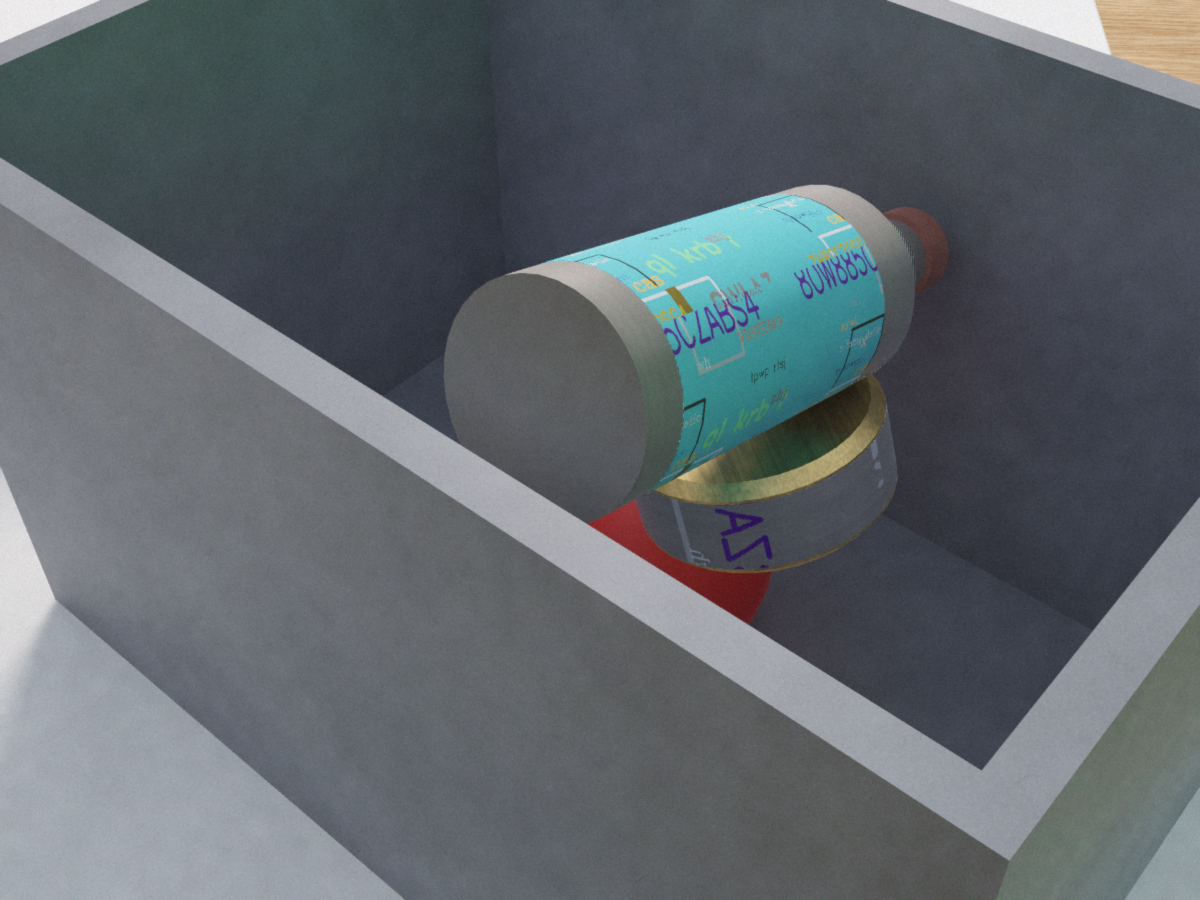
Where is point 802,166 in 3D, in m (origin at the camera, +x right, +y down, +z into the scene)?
(0.073, -0.103, 0.528)

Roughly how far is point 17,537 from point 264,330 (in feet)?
1.010

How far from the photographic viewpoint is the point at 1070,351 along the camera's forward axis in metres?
0.492

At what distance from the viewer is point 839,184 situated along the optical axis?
1.708ft

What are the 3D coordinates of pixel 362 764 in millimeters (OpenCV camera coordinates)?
(-71, 94, 436)

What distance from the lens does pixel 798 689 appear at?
0.882 ft

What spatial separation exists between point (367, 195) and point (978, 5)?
0.508 metres

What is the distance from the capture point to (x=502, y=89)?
2.026 feet

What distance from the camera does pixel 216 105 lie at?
513 millimetres

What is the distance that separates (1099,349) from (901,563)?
0.438ft

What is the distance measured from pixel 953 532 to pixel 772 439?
6.38 inches

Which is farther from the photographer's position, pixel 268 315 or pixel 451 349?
pixel 268 315

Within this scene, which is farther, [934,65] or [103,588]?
[103,588]

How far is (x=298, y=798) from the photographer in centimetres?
50.0

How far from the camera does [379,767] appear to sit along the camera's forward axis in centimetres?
42.8

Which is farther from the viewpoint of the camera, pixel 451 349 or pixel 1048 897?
pixel 451 349

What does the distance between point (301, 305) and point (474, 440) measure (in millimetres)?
246

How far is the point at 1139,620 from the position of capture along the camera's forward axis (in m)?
0.280

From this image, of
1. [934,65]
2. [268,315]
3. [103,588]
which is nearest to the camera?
[934,65]

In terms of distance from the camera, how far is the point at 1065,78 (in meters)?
0.438

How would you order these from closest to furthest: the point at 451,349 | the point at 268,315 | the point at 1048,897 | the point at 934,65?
the point at 1048,897, the point at 451,349, the point at 934,65, the point at 268,315

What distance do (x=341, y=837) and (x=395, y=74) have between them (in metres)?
0.290

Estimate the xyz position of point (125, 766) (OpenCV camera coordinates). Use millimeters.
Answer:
(-169, 113, 520)
